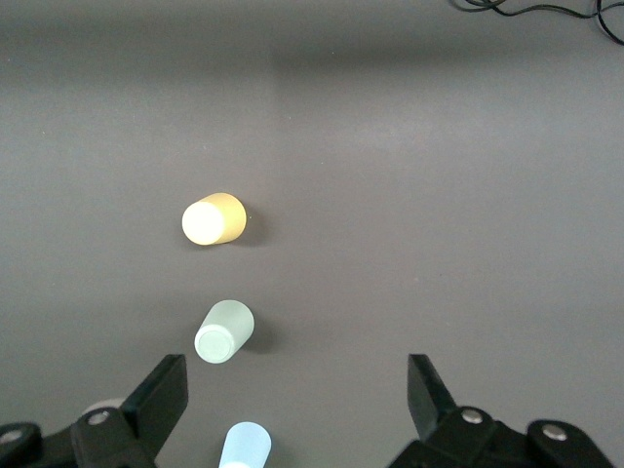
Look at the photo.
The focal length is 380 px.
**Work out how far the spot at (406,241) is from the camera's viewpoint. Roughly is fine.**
57 centimeters

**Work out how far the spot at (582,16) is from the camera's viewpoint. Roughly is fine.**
52 centimeters

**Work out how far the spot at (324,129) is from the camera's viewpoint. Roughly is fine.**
55 centimeters

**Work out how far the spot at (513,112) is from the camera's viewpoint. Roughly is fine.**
54 centimeters

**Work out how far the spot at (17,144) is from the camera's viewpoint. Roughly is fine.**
57 centimeters

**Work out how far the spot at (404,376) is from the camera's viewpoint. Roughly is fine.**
60 centimeters

